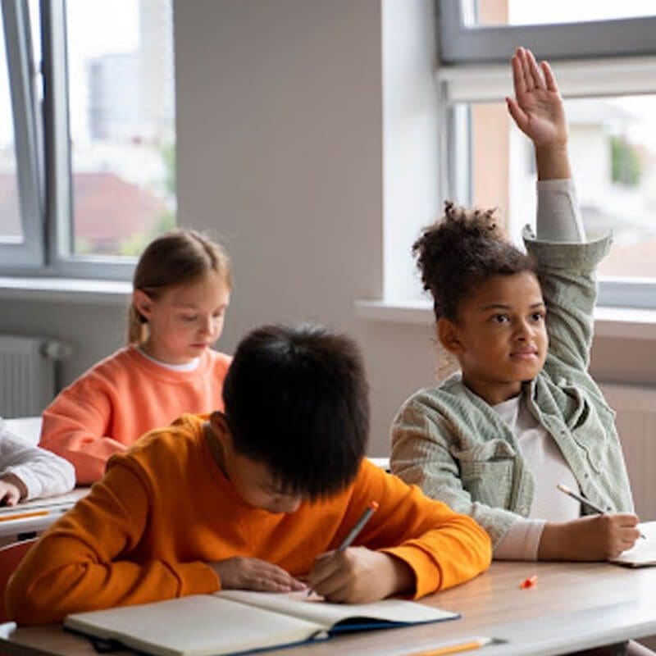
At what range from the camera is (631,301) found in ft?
17.9

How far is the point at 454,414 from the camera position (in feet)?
11.0

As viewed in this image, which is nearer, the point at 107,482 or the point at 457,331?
the point at 107,482

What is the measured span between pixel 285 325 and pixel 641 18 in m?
2.95

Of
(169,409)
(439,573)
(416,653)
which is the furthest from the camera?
(169,409)

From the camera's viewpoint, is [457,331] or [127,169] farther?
[127,169]

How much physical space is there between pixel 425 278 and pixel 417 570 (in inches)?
38.5

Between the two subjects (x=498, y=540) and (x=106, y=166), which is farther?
(x=106, y=166)

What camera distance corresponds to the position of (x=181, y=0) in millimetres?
6359

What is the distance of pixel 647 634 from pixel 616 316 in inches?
104

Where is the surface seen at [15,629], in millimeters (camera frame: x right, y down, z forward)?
(-380, 367, 2545)

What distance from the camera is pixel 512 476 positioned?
3.34 metres

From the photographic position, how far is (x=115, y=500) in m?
2.68

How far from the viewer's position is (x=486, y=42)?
5.79 meters

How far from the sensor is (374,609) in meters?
2.57

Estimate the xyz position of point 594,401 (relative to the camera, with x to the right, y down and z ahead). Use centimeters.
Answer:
(47, 13, 364)

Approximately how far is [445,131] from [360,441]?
11.5 feet

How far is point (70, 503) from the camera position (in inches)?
152

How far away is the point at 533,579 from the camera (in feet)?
9.41

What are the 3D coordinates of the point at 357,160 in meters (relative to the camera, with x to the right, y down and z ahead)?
(0.08, -0.47, 5.84)

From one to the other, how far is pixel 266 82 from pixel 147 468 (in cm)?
349

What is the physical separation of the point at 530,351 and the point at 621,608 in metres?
0.82

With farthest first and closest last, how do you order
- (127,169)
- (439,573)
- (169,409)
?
1. (127,169)
2. (169,409)
3. (439,573)
